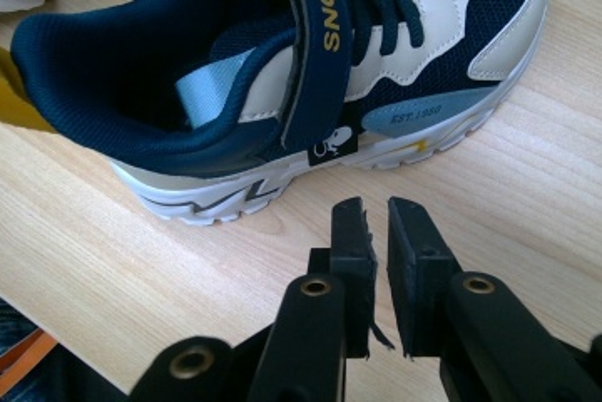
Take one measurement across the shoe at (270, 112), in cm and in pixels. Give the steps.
Actual size ≈ 18.1 cm
Endpoints: (40, 112), (492, 112)
Apparent size = 492 − 40 = 452 px
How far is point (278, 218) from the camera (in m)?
0.198
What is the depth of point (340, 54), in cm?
11.7
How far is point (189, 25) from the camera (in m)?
0.143
